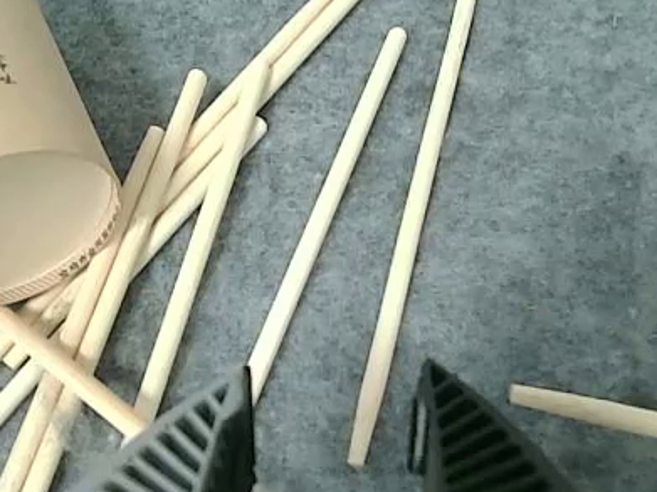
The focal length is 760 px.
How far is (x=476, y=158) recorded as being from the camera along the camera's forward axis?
0.208m

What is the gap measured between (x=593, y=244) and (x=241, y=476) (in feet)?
0.382

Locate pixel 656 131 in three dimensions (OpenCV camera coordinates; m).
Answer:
(0.088, -0.030, 0.206)

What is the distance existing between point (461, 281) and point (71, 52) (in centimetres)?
13.9

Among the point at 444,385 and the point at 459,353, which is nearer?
the point at 444,385

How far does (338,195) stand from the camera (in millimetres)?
203

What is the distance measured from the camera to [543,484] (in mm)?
95

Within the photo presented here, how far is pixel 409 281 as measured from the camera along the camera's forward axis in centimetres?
19.3

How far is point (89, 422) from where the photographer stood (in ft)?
0.598

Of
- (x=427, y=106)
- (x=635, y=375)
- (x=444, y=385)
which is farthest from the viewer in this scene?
(x=427, y=106)

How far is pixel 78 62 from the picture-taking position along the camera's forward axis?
0.236 metres

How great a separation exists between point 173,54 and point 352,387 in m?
0.117

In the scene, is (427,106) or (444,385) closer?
(444,385)

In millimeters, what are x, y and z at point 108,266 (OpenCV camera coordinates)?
(-56, 5, 194)

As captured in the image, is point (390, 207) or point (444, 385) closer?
point (444, 385)

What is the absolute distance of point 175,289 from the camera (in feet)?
0.630

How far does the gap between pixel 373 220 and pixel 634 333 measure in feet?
0.231

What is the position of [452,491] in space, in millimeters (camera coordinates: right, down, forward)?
(16, 31, 95)

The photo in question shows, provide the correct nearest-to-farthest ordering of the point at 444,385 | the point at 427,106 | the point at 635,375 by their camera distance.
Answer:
the point at 444,385
the point at 635,375
the point at 427,106

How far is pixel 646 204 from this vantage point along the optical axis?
197 millimetres

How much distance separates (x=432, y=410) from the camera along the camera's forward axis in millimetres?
112

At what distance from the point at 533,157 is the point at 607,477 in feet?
0.281

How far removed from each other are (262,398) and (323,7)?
0.392 ft
